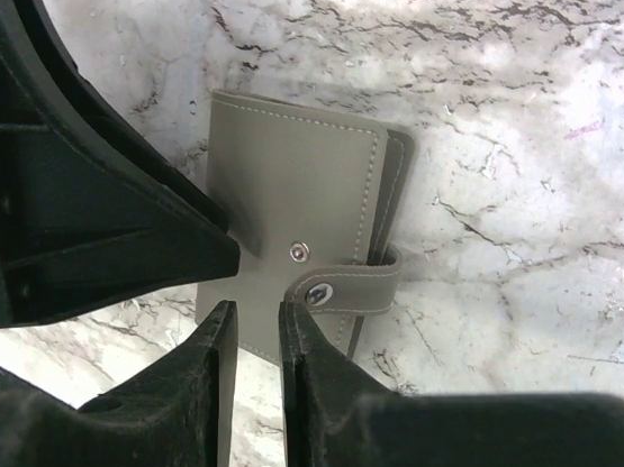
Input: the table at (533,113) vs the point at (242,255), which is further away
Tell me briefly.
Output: It would be the point at (242,255).
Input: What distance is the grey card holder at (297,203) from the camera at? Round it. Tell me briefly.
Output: Somewhere near 18cm.
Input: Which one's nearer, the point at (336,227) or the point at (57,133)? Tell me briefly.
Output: That would be the point at (57,133).
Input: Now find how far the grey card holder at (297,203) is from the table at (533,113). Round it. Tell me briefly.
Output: It comes to 8cm.
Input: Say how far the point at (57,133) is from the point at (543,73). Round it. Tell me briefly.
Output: roughly 14cm
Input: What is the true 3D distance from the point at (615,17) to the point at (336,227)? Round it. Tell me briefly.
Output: I'd say 10cm.
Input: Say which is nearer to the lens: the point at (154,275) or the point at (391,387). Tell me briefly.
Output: The nearer one is the point at (154,275).
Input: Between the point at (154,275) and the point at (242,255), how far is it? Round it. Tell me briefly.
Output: About 4cm apart.
